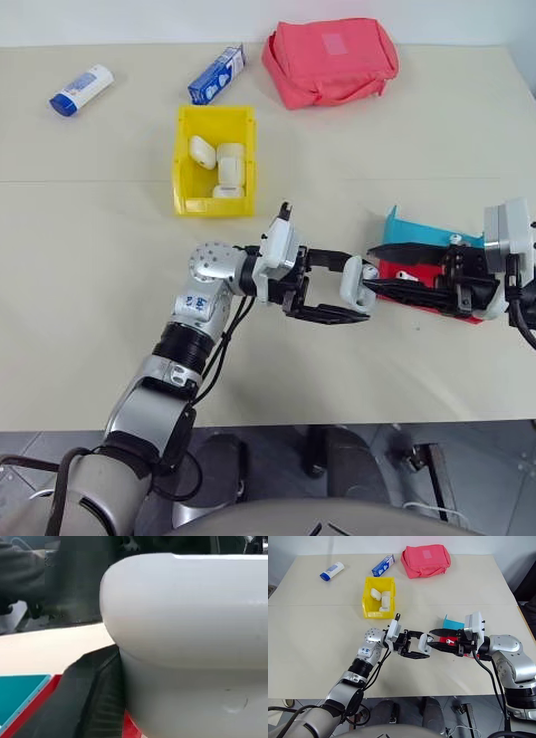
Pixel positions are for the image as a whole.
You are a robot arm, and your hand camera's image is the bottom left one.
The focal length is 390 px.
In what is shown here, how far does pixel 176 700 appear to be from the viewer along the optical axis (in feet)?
0.290

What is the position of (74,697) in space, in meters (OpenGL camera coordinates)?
(-0.011, -0.011, -0.077)

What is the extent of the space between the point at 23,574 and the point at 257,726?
3.086 feet

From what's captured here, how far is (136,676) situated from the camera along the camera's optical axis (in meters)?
0.091

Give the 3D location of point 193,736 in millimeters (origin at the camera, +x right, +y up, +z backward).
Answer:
(14, -23, -91)

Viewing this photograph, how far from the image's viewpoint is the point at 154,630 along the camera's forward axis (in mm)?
75

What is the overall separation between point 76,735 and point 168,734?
32 millimetres

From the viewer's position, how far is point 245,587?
0.230ft

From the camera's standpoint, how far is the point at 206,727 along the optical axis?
0.089 meters

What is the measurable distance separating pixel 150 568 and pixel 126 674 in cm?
2.8

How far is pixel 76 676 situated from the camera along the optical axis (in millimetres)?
84

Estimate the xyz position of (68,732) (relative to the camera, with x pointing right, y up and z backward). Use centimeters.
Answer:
(-1.1, -1.6, -6.8)

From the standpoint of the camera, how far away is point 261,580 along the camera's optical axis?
70 mm

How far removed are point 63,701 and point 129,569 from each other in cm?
2.8

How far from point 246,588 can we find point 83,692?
0.120 ft

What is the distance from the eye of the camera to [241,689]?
3.25 inches

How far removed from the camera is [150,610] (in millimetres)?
74
